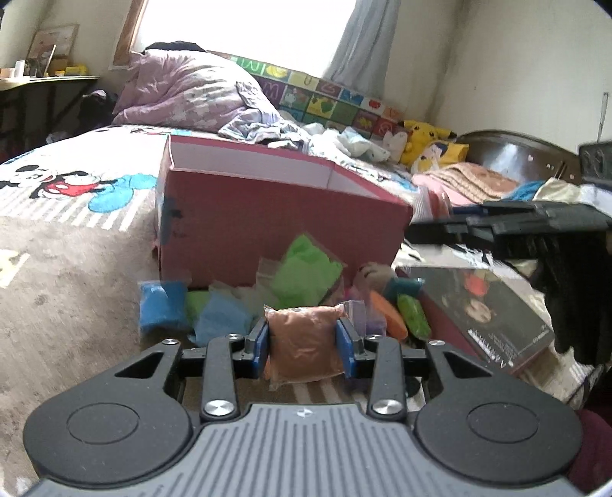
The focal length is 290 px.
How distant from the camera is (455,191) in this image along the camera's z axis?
1.07 m

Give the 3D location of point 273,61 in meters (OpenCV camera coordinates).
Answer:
(-0.183, -1.174, 1.449)

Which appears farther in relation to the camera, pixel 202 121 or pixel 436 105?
pixel 436 105

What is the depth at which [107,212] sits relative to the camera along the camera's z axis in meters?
0.32

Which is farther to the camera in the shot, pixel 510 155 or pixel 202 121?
pixel 510 155

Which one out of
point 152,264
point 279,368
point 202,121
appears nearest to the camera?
point 279,368

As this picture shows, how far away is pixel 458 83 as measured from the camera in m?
1.59

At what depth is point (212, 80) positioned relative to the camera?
1033mm

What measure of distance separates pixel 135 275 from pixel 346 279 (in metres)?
0.22

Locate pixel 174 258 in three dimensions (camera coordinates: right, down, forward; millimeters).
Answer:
(-107, 3, 222)

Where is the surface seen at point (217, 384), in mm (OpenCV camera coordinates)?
(-24, 36, 71)

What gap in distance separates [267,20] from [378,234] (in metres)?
1.75

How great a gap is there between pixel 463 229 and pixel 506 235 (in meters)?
0.03

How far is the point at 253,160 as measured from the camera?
1.326 feet

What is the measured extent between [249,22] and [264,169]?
1571 mm

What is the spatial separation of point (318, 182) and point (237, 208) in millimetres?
275

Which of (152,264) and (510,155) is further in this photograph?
(510,155)

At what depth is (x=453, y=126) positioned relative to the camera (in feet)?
5.50

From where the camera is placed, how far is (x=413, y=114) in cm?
182.9

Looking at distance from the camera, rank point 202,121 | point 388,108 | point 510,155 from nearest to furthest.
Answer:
point 202,121, point 510,155, point 388,108

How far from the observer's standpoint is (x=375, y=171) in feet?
4.08

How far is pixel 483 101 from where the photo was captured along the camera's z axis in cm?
140.5
